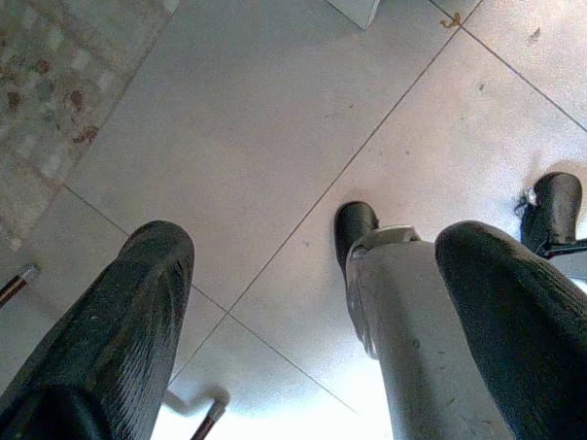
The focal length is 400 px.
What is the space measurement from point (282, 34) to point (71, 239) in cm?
48.0

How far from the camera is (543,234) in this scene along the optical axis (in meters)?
0.587

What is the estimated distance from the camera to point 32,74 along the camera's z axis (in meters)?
0.630

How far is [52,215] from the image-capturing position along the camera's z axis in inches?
26.29

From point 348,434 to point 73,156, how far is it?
2.168ft

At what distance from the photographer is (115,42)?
1.983ft

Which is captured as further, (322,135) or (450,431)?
(322,135)

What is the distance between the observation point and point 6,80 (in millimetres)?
636

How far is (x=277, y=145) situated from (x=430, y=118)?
0.744ft

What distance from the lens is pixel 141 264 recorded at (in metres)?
0.077

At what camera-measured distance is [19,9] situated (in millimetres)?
611

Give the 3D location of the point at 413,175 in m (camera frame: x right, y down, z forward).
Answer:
(0.180, -0.067, 0.597)

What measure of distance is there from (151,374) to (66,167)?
0.683 meters

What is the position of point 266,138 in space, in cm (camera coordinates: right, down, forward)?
(-4.0, -12.4, 60.0)

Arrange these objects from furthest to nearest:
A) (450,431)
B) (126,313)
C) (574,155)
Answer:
(574,155) > (450,431) > (126,313)

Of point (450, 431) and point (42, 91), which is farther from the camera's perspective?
point (42, 91)

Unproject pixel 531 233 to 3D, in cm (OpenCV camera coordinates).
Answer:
(36.2, 2.0, 60.5)

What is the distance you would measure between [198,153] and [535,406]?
0.595 meters

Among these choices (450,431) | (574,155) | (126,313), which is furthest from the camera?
(574,155)

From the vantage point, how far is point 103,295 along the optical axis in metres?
0.067

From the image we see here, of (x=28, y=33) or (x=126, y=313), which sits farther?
(x=28, y=33)

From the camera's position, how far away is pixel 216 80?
59.4 centimetres

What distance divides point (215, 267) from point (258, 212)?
0.116m
